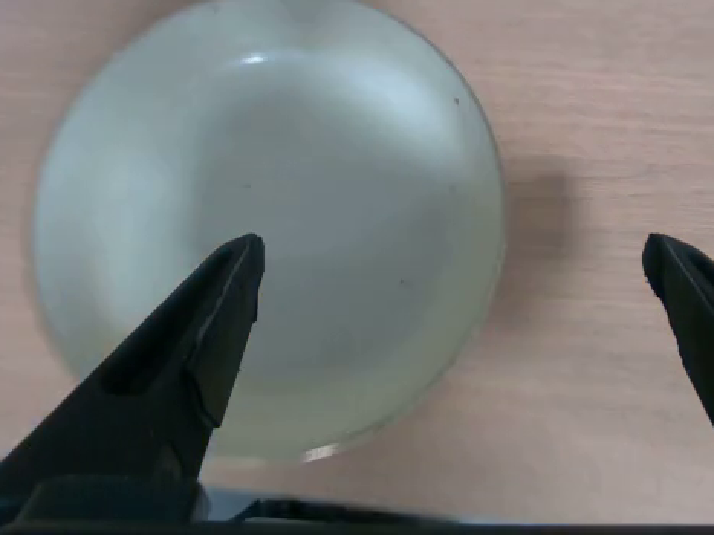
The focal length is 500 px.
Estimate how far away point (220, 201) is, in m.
0.184
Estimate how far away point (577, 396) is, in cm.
15.9
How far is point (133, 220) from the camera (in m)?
0.184
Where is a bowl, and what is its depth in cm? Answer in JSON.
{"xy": [280, 121], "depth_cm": 19.1}
